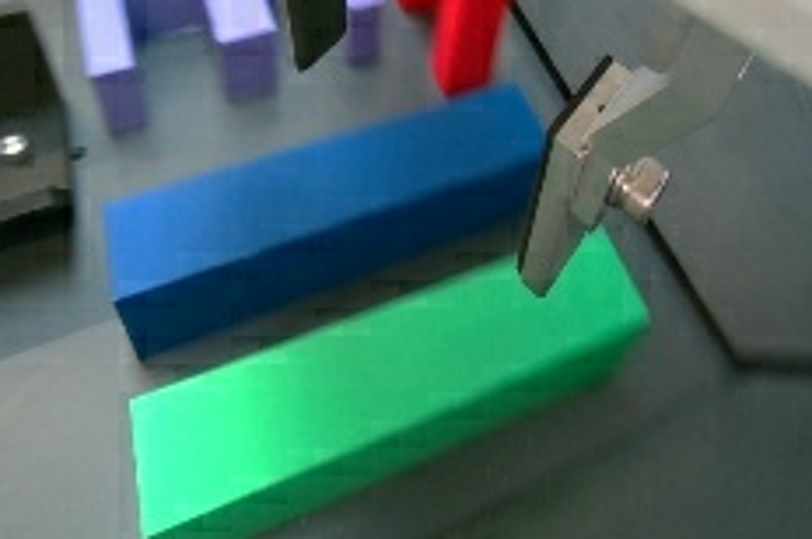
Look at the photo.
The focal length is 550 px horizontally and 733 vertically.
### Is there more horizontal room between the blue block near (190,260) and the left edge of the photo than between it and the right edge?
No.

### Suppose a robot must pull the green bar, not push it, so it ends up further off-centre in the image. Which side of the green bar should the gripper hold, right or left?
Left.

